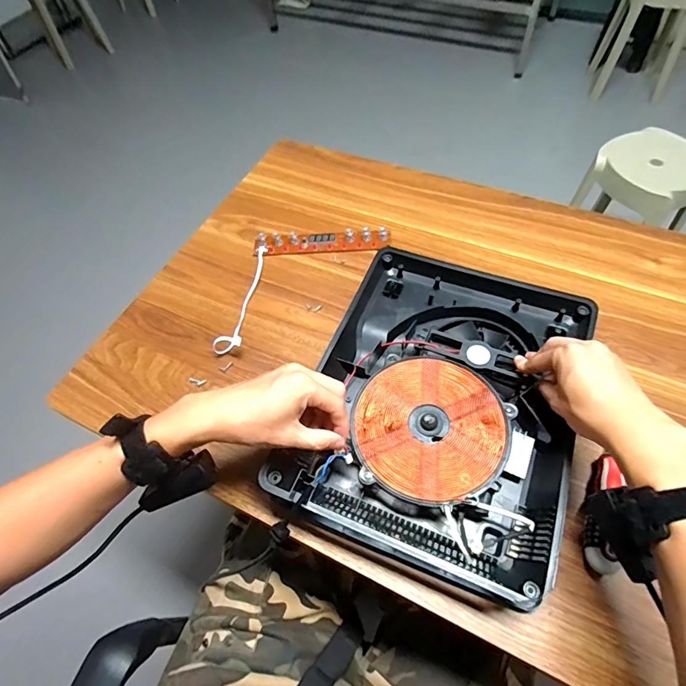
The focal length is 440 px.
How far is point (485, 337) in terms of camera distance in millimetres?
537

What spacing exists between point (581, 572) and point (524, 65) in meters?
2.612

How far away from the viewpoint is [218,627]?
56.4 cm

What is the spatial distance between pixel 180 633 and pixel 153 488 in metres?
0.320

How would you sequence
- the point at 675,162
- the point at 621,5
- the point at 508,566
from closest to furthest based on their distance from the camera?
the point at 508,566 → the point at 675,162 → the point at 621,5

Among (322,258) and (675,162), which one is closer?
(322,258)

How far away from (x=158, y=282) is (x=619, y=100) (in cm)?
245.5

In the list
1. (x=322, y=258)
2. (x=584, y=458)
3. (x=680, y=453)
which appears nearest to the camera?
(x=680, y=453)

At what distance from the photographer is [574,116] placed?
2.107 m

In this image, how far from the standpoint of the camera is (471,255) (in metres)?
0.648

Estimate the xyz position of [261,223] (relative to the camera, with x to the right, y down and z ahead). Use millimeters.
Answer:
(-129, -191, 705)

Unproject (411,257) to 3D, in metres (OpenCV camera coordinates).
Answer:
(0.088, -0.111, 0.573)

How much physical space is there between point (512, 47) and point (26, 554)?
110.79 inches

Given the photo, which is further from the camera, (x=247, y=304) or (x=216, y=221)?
(x=216, y=221)

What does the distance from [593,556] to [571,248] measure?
1.371ft

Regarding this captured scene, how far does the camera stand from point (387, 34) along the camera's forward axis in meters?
2.378

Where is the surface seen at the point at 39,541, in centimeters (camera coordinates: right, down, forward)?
(-24.2, 15.9, 35.3)

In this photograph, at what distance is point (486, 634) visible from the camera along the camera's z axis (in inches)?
15.42

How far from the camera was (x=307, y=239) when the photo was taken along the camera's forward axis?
0.672 m

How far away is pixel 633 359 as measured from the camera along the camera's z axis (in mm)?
542

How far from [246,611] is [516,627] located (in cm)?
34.1

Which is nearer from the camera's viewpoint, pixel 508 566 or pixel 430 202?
pixel 508 566

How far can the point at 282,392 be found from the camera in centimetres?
39.4
